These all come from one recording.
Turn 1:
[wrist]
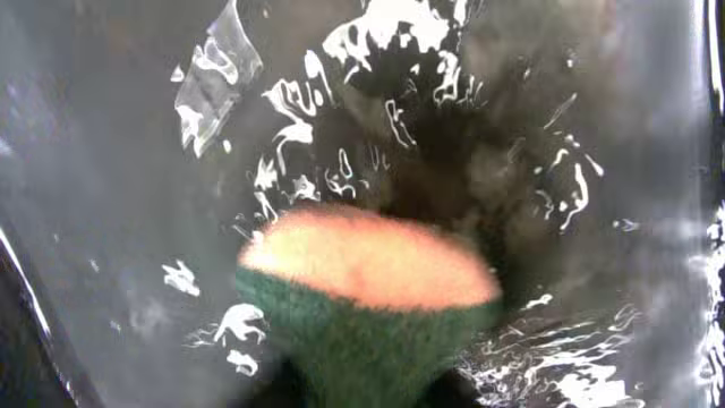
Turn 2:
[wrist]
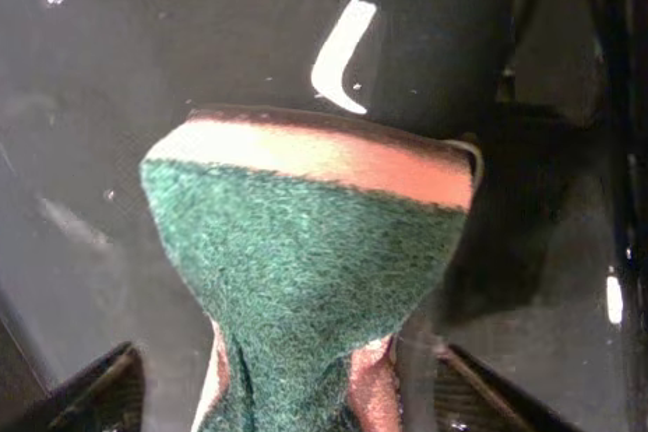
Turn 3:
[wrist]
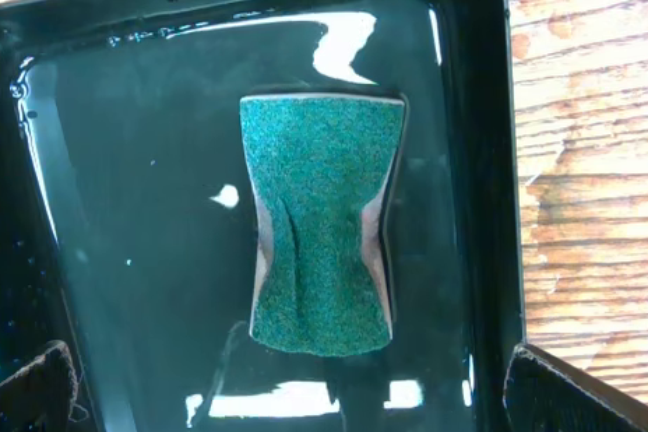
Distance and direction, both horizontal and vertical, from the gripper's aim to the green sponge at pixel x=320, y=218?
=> 11 mm right, 1 mm up.
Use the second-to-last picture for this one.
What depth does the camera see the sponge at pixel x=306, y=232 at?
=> 76 mm.
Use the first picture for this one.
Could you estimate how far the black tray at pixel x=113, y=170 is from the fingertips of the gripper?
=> 74 mm.
